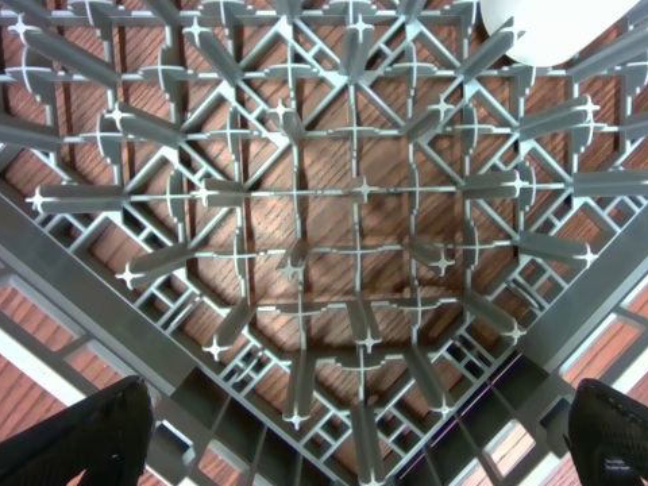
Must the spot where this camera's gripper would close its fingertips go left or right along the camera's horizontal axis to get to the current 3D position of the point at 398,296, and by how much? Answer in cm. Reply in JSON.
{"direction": "right", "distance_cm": 4.5}

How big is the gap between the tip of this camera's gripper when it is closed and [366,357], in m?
0.20

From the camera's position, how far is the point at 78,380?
8.30 inches

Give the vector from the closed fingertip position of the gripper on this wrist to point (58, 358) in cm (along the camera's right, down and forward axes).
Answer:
(-13.0, 1.9, 11.8)

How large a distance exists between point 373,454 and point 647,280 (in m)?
0.19

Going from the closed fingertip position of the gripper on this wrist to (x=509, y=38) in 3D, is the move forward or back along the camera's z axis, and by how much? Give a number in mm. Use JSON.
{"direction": "forward", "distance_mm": 104}

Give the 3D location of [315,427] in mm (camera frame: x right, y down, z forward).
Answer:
(-5, 125, 298)

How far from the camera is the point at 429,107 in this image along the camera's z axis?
21.4 cm

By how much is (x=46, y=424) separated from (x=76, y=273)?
230 mm

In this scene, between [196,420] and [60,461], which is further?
[196,420]

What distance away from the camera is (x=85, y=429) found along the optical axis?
7.7 centimetres

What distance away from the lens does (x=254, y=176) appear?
286 mm

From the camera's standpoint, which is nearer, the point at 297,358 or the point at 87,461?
the point at 87,461

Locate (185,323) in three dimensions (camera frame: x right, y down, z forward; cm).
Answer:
(-9.2, 5.4, 30.3)

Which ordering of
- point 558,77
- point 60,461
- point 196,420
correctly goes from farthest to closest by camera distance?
point 558,77
point 196,420
point 60,461

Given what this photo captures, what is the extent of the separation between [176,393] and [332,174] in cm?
16.3

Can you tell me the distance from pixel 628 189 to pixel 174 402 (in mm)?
276

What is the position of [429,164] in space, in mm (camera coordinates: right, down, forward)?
(71, -53, 288)

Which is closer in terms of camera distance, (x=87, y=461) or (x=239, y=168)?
(x=87, y=461)

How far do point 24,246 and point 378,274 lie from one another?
0.21m

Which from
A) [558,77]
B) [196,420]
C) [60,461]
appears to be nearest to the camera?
[60,461]

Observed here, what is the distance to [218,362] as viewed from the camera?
300 mm

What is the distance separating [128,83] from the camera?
28.6 cm

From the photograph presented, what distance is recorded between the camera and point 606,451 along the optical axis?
0.255 feet

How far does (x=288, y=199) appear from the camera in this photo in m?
0.29

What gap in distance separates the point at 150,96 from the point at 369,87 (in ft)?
0.46

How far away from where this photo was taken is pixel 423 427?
0.30 meters
